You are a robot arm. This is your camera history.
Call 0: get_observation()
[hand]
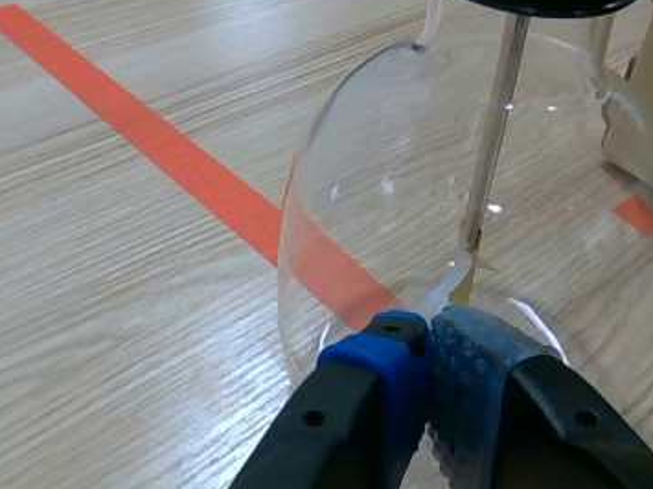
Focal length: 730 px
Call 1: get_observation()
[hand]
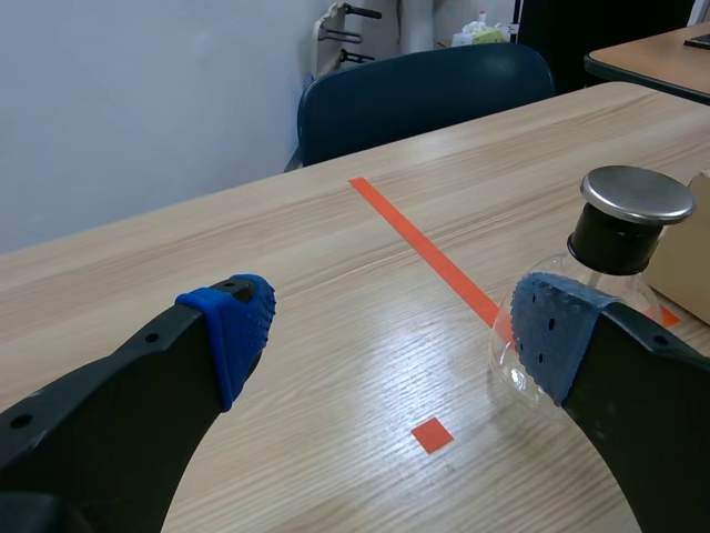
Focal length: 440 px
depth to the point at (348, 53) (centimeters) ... 214.0
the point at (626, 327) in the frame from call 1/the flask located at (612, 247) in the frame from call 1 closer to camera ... point at (626, 327) in the frame from call 1
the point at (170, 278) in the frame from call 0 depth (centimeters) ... 24.1
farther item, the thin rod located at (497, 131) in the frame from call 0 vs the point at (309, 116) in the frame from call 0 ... point at (309, 116) in the frame from call 0
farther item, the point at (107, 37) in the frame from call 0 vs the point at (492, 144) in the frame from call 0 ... point at (107, 37) in the frame from call 0
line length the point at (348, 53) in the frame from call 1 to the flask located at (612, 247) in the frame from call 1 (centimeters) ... 221.6
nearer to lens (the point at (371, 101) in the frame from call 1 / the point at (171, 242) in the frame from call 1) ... point at (171, 242) in the frame from call 1
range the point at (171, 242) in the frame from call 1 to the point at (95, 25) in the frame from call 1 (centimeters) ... 68.8
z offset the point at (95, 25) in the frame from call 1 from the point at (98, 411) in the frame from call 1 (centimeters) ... 78.9
